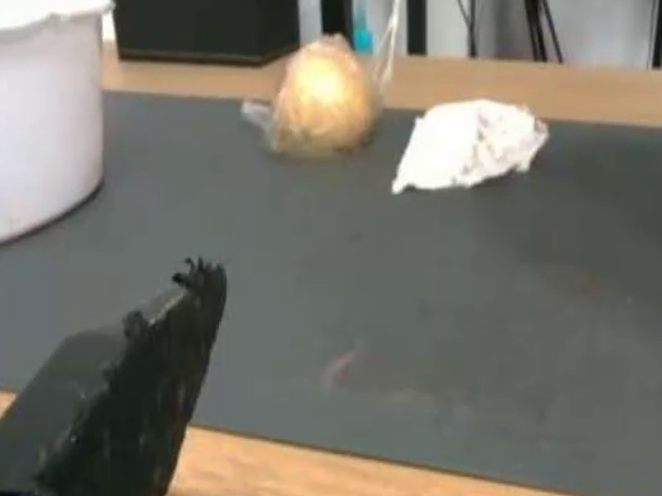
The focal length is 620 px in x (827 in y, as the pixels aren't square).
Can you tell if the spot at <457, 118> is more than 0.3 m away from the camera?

Yes.

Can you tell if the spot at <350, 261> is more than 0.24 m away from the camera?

Yes.

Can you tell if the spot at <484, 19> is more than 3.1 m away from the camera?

No.

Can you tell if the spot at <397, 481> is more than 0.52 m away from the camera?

No.

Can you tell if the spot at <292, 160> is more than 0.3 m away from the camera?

Yes.

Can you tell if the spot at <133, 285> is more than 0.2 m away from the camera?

Yes.

